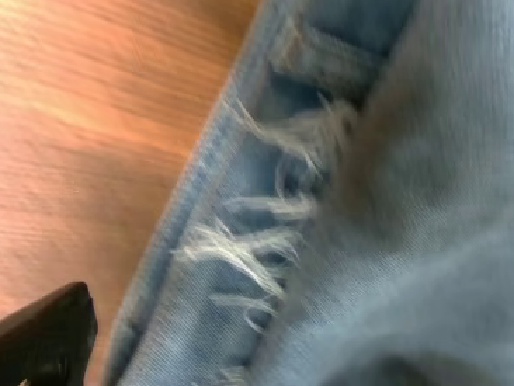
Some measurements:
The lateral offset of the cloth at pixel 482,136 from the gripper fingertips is 63 millimeters right.
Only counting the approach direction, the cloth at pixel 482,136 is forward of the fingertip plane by 82 millimeters.
